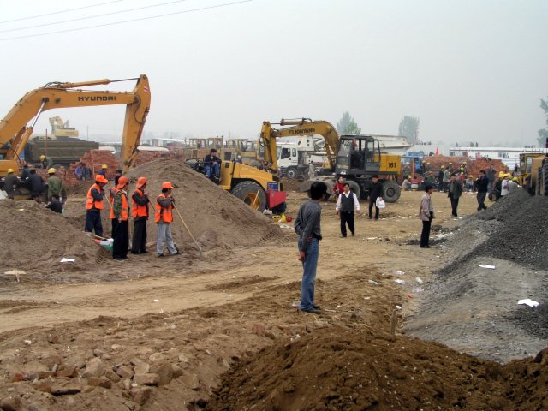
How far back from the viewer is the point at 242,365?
6.43 meters

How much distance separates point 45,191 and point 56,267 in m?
8.96

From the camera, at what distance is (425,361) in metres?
5.75

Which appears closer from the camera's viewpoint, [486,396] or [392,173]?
[486,396]

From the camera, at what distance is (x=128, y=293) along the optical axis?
10594 millimetres

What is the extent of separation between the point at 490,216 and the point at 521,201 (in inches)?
56.8

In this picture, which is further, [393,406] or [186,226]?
[186,226]

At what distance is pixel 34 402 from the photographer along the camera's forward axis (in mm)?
4887

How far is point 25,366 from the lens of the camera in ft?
18.7

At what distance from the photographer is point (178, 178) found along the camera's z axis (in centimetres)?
1714

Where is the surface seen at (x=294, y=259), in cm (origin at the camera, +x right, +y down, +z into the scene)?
(46, 120, 1423)

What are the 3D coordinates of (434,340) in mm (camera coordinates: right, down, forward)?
(1909, 1604, 7672)

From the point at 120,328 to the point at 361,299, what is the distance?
410 cm

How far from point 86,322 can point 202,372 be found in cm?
225

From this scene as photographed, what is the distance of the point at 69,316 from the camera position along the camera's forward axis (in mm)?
8719

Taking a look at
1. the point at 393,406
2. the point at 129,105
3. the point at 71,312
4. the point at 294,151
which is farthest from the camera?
the point at 294,151

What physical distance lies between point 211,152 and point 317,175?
8.84m

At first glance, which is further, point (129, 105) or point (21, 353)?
point (129, 105)

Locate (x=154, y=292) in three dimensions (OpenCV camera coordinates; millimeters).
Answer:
(-1979, 1440, 10688)

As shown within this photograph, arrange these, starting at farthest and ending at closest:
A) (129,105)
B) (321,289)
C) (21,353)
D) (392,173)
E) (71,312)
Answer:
(392,173), (129,105), (321,289), (71,312), (21,353)

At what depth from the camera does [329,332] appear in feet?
20.7

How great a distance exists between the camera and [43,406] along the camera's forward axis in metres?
4.88

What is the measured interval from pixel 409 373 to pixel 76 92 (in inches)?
685
